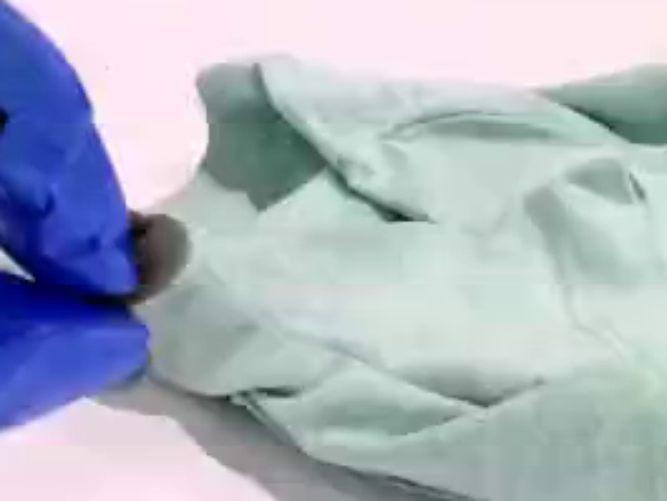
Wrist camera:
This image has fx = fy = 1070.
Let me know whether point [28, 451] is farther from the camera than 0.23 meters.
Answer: No.
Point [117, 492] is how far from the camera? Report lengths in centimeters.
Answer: About 16.9 centimeters.
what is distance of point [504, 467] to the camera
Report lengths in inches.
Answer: About 5.8 inches.
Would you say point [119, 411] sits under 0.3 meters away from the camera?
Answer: Yes.
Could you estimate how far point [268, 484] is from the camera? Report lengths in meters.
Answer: About 0.166 meters.
